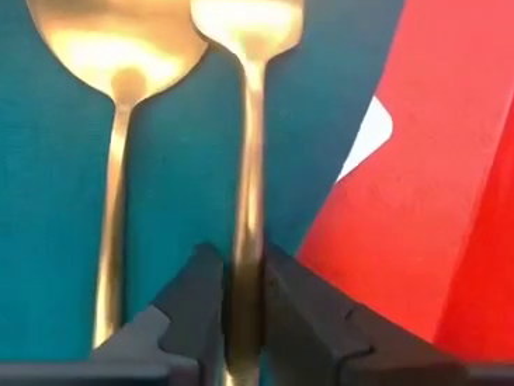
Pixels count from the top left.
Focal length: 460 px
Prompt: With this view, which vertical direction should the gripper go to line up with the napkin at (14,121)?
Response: up

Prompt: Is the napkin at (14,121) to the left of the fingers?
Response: Yes.

